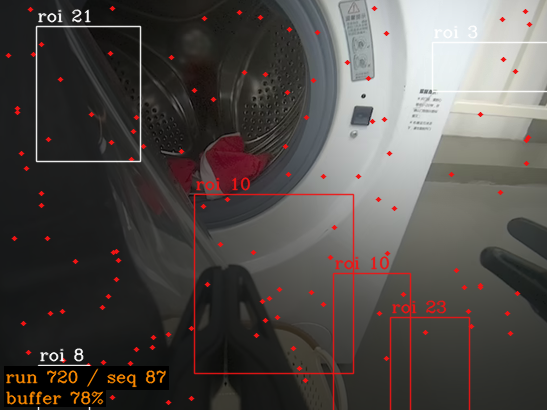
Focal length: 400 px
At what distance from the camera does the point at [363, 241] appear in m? 0.55
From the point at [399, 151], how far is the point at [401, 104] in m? 0.06
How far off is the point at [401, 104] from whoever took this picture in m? 0.45
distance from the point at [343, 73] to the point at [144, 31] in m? 0.45
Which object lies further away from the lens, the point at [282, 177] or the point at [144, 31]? point at [144, 31]
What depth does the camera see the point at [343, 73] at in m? 0.45
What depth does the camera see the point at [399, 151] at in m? 0.48
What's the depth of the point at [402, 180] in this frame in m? 0.51
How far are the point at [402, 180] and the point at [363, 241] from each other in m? 0.10
